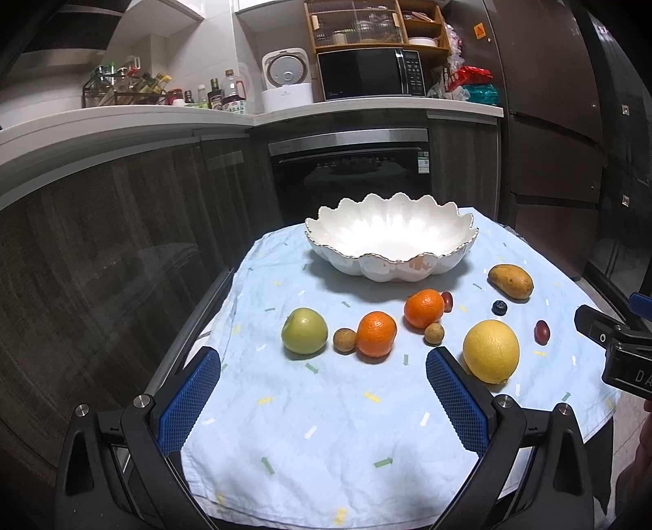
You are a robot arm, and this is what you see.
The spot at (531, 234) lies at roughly 0.780 m from the camera.
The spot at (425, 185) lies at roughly 0.856 m from the camera.
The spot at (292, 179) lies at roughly 0.877 m from the camera.
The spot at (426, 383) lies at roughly 0.202 m from the camera.
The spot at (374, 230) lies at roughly 0.499 m from the camera.
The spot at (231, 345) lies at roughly 0.277 m from the camera.
